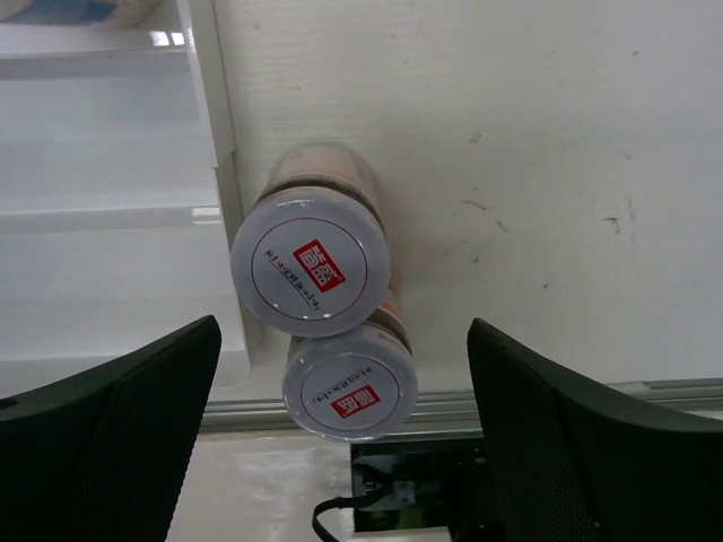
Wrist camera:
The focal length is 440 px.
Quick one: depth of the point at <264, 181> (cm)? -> Close to 24.8cm.
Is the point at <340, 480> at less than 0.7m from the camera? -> yes
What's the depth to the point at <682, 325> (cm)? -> It's 30.2cm away.
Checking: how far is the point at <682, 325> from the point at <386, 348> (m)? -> It's about 0.240m.
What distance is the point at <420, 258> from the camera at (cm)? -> 27.2cm from the camera.
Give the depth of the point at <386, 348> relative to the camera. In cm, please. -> 18.9cm from the camera.
